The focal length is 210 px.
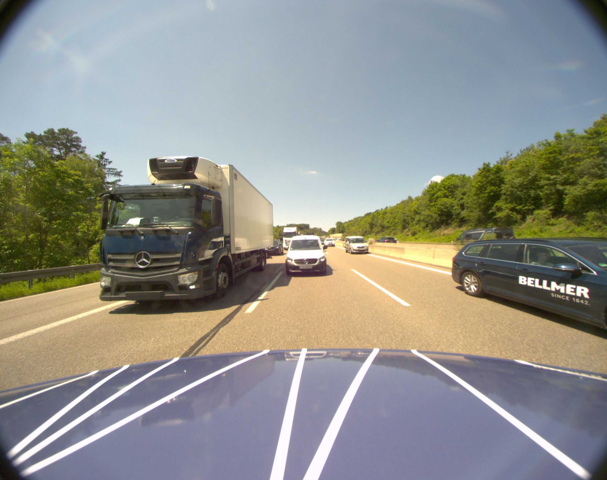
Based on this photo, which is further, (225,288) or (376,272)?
(376,272)

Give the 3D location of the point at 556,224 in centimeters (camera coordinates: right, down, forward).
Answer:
(3738, -268, 3163)

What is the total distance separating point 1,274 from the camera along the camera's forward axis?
1566cm

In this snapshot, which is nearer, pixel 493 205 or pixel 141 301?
pixel 141 301

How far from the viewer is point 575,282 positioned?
330 cm

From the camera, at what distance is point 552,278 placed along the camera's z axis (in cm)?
368

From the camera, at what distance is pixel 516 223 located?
123ft

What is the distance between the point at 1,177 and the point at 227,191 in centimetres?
1788

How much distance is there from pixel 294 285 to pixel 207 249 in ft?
12.1

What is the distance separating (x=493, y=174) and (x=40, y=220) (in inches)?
2506

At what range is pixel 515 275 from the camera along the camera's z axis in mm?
4078

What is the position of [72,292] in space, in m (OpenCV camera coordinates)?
(-8.56, 1.83, 7.87)

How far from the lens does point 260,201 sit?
10459 millimetres

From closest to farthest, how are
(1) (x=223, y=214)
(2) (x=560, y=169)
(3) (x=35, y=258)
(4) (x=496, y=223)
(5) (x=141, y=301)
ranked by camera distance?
1. (5) (x=141, y=301)
2. (1) (x=223, y=214)
3. (3) (x=35, y=258)
4. (2) (x=560, y=169)
5. (4) (x=496, y=223)

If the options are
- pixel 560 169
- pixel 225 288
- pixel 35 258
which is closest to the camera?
pixel 225 288

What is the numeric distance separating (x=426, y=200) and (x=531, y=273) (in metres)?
69.5

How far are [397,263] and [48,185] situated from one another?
80.0 feet

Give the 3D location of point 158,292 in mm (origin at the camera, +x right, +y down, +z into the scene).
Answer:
(-3180, 1091, 4650)

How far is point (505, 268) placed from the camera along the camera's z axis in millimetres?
4752

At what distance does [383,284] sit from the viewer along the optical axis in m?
7.55

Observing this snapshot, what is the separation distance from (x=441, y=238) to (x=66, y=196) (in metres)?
63.6

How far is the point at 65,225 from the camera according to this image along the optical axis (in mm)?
18740

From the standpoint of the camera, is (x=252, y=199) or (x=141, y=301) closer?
(x=141, y=301)
